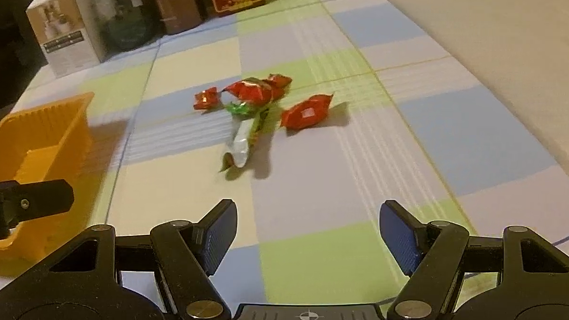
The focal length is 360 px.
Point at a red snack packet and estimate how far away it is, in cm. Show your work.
Location: (308, 113)
Edges: (283, 126), (331, 100)
Span in the image = sqrt((331 - 283)**2 + (126 - 100)**2) = 55 px
Actual span ~ 5.9 cm
Distance = focal length * actual span / span in the image = 360 * 5.9 / 55 = 38.6 cm
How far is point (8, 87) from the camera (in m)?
0.824
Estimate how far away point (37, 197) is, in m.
0.152
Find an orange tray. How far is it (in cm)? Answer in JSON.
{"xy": [41, 143], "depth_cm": 46.3}
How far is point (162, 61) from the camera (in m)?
0.620
